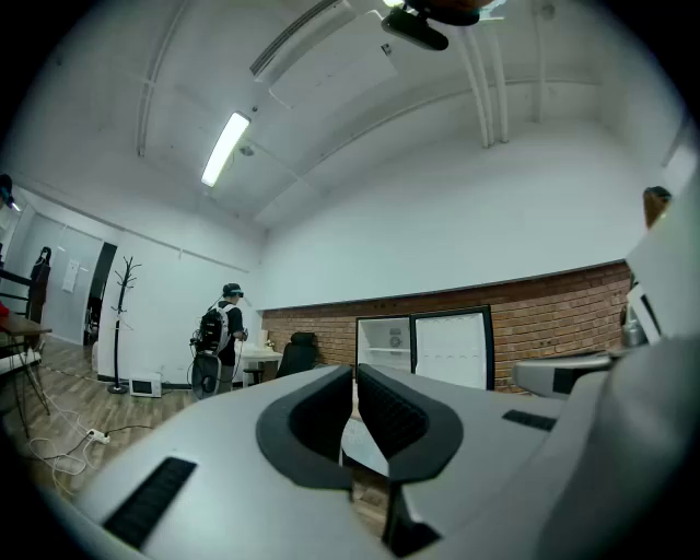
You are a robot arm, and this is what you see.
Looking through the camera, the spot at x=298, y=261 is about 2.41 meters away.
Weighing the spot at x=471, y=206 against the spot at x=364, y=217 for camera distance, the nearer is the spot at x=471, y=206.
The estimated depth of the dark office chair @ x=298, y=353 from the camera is 1.89 meters.
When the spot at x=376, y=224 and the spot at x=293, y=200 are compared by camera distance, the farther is the spot at x=293, y=200.
